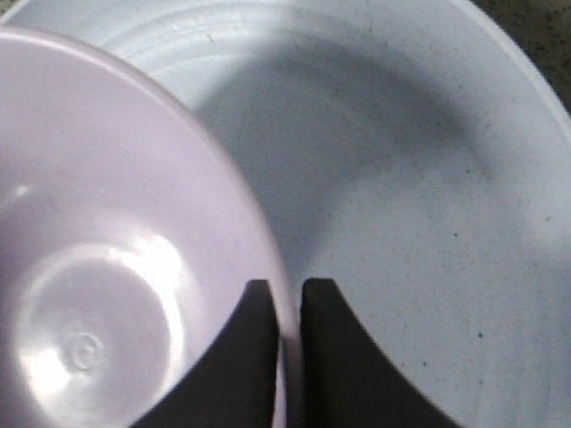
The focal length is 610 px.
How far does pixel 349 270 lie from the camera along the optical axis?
0.169 metres

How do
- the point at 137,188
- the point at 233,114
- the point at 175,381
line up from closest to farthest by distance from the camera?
the point at 175,381 < the point at 137,188 < the point at 233,114

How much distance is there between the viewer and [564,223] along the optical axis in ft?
0.446

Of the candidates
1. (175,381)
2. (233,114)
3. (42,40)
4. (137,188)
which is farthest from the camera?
(233,114)

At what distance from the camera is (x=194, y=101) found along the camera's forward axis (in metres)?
0.190

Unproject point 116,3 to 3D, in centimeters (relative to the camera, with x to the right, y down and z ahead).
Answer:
(-5.2, -6.5, 18.6)

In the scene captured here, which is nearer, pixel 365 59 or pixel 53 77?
pixel 53 77

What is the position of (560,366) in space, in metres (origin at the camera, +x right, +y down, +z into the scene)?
(0.062, 0.034, 0.140)

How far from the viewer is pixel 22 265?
0.559 ft

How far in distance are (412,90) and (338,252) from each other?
0.158 ft

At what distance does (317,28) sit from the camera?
168 mm

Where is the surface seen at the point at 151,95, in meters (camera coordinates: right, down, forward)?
(-0.024, -0.021, 0.110)

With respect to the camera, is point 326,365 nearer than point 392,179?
Yes

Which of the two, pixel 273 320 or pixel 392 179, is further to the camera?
pixel 392 179

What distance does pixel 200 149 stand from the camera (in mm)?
113

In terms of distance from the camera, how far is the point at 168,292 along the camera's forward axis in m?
0.170

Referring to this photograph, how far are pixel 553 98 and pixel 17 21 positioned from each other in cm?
15.6

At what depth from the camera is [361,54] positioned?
164 millimetres

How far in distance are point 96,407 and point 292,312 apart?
9.4 centimetres

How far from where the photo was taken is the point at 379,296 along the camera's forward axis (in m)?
0.166

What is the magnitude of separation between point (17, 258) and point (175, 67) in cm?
7.2

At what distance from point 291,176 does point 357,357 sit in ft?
0.308
